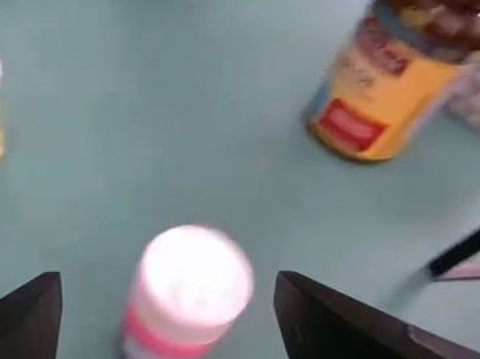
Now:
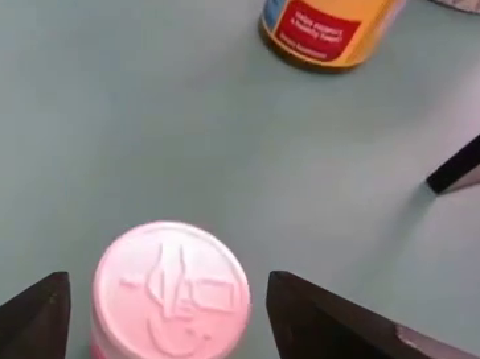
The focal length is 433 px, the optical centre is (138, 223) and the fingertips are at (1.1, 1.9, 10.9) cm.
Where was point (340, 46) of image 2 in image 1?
[368, 142]
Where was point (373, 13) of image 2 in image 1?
[399, 121]
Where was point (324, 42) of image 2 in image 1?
[355, 136]
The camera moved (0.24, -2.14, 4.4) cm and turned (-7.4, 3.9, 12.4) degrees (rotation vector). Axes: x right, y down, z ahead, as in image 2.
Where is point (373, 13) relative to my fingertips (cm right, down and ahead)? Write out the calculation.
Same point in image 1: (399, 121)
Lens distortion: small
Corrected for the turn = (399, 121) rotated by (7.4, -3.9, -12.4) degrees = (338, 13)
Shift in x = 338 - 373 = -35 px
Pixels from centre = 338 - 138 = 200 px
Depth = (focal length × move right - pixels from centre × move ahead) / shift = (433 × 0.24 - 200 × 4.4) / (-35) = (103.92 - 880) / (-35) = -776.08 / (-35) = 22.2 cm
Right of the camera ≈ 12.2 cm
Down from the camera ≈ -10.9 cm
From the fingertips = (right, down, depth) - fingertips = (12.2, -10.9, 22.2) - (1.1, 1.9, 10.9) = (11.1, -12.8, 11.3) cm
Would closing now pinch that exact spot? no
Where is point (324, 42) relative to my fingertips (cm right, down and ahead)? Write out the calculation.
Same point in image 1: (355, 136)
Lens distortion: small
Corrected for the turn = (355, 136) rotated by (7.4, -3.9, -12.4) degrees = (298, 37)
Shift in x = 298 - 324 = -26 px
Pixels from centre = 298 - 138 = 160 px
Depth = (focal length × move right - pixels from centre × move ahead) / shift = (433 × 0.24 - 160 × 4.4) / (-26) = (103.92 - 704) / (-26) = -600.08 / (-26) = 23.1 cm
Right of the camera = (x - centre x) × depth / focal length = (324 - 138) × 23.1 / 433 = 9.9 cm
Down from the camera = (y - centre y) × depth / focal length = (42 - 223) × 23.1 / 433 = -9.7 cm
From the fingertips = (right, down, depth) - fingertips = (9.9, -9.7, 23.1) - (1.1, 1.9, 10.9) = (8.8, -11.6, 12.2) cm
Would closing now pinch that exact spot? no
